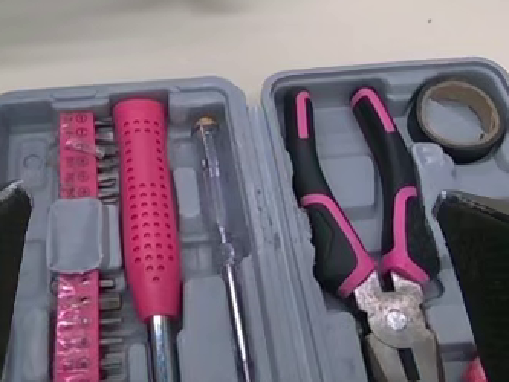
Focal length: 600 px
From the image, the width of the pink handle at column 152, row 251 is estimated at 2.1cm.
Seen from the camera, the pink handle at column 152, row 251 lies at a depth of 23.3cm.
